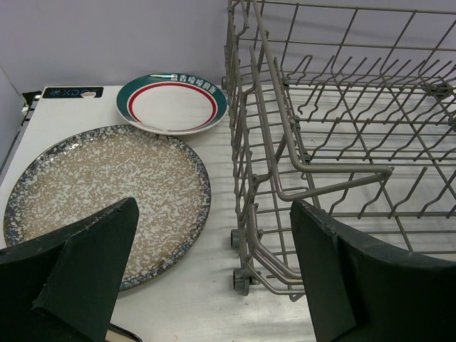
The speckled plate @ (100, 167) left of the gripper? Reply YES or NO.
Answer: YES.
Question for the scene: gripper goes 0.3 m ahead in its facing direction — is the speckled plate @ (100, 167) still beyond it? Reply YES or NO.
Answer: NO.
